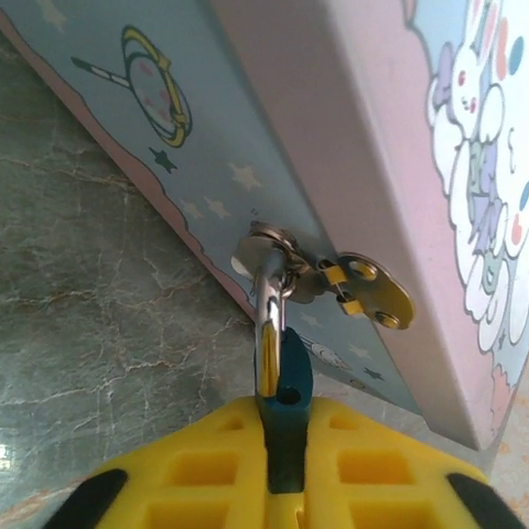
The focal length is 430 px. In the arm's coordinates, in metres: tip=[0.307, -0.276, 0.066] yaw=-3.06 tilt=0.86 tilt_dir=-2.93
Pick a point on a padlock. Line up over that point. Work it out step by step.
Padlock: pixel (290, 385)
Where the gripper would land: (149, 345)
Error right in the picture ≈ -0.006 m (as if seen from straight overhead; perspective puts the point's pixel right of the landing spot)
Error up in the picture ≈ 0.017 m (as if seen from straight overhead; perspective puts the point's pixel below the landing spot)
Picture right, in the arm's axes = (cos(yaw), sin(yaw)) = (cos(-3.06), sin(-3.06)) = (-0.997, -0.082)
Picture up, in the arm's axes = (-sin(yaw), cos(yaw)) = (0.082, -0.997)
Move = error right × picture right + error up × picture up = -0.006 × (-0.997, -0.082) + 0.017 × (0.082, -0.997) = (0.007, -0.016) m
Goal = tip + move = (0.307, -0.276) + (0.007, -0.016) = (0.314, -0.292) m
Length of the move = √(0.007² + (-0.016)²) = 0.017 m
Lined up before moving (within 0.02 m)? 0.017 < 0.02, so yes
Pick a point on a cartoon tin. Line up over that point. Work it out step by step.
Cartoon tin: pixel (374, 133)
Where the gripper would land: (149, 345)
Error right in the picture ≈ -0.007 m (as if seen from straight overhead; perspective puts the point's pixel right of the landing spot)
Error up in the picture ≈ 0.062 m
Picture right, in the arm's axes = (cos(yaw), sin(yaw)) = (cos(-3.06), sin(-3.06)) = (-0.997, -0.082)
Picture up, in the arm's axes = (-sin(yaw), cos(yaw)) = (0.082, -0.997)
Move = error right × picture right + error up × picture up = -0.007 × (-0.997, -0.082) + 0.062 × (0.082, -0.997) = (0.012, -0.061) m
Goal = tip + move = (0.307, -0.276) + (0.012, -0.061) = (0.319, -0.337) m
Length of the move = √(0.012² + (-0.061)²) = 0.062 m
Lined up before moving (within 0.02 m)? 0.062 ≥ 0.02, so no
